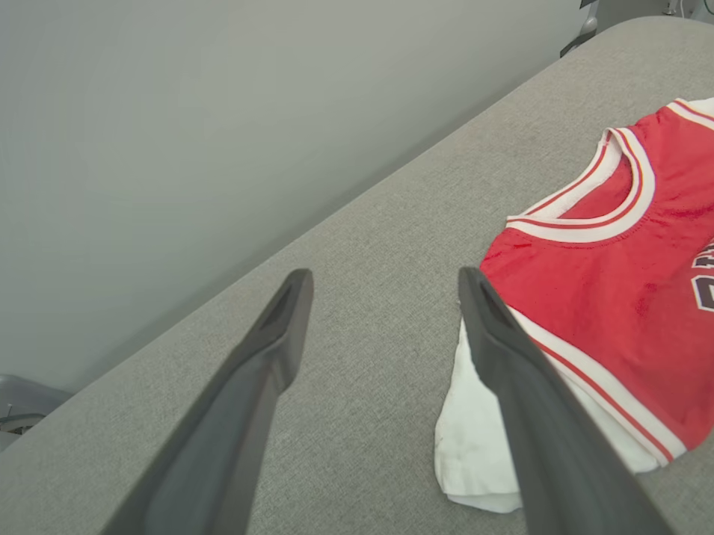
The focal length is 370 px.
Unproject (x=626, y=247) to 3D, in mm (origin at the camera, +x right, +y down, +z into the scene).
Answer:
(203, -15, 262)

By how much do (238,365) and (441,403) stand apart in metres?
0.20

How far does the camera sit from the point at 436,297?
281 millimetres

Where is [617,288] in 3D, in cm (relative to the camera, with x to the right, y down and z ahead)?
(18.1, 1.5, 24.2)

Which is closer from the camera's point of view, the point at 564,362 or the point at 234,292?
the point at 564,362

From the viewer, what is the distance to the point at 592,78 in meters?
0.40

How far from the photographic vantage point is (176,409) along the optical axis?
0.28m

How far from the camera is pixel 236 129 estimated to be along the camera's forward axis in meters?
0.45

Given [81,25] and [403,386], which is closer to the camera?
[403,386]

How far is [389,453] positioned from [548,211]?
0.734 feet

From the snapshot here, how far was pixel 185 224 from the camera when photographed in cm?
49.6

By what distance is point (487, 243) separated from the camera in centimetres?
29.8

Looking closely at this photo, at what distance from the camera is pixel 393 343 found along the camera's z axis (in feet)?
0.88

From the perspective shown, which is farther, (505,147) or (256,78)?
(256,78)

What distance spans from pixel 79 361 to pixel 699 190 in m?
0.78

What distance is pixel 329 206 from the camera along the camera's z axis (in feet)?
2.03

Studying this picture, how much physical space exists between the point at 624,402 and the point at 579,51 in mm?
463

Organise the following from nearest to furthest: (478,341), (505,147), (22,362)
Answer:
1. (478,341)
2. (505,147)
3. (22,362)

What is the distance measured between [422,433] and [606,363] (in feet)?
0.39

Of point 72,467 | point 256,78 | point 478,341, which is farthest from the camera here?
point 256,78

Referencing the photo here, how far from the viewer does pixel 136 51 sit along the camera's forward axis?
0.34m

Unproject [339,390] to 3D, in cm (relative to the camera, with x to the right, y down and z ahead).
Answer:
(-1.2, 8.6, 25.8)

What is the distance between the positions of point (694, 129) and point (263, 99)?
1.476 ft
